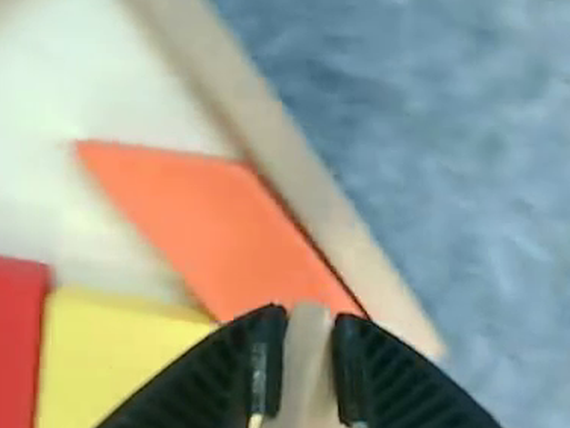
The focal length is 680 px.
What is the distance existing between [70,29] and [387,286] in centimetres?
8.4

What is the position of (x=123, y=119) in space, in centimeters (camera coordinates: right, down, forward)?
(-3.4, -2.0, 14.6)

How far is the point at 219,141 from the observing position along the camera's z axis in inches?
5.75

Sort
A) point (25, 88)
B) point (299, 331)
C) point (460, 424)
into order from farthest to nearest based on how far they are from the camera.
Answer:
point (25, 88), point (299, 331), point (460, 424)

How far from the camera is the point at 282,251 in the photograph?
0.473 ft

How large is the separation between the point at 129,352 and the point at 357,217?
57 millimetres

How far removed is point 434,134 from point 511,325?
48mm

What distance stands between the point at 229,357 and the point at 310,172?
1.79 inches

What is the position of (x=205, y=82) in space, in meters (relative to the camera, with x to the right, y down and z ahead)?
(-0.016, -0.027, 0.143)

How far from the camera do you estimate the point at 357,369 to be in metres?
0.110

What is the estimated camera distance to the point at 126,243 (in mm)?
153

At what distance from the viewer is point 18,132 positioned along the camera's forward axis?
14.8 centimetres

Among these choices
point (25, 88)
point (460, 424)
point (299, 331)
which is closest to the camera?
point (460, 424)

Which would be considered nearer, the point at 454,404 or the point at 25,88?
the point at 454,404

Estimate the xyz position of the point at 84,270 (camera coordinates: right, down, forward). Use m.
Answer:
(-0.044, 0.012, 0.155)

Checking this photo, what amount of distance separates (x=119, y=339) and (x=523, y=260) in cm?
9.0

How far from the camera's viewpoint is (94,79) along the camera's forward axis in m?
0.144

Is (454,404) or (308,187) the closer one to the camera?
(454,404)

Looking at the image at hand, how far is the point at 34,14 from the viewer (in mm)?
139

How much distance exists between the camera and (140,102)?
14.5cm

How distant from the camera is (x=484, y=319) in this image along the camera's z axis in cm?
15.4

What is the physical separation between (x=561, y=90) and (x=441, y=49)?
2.7 cm
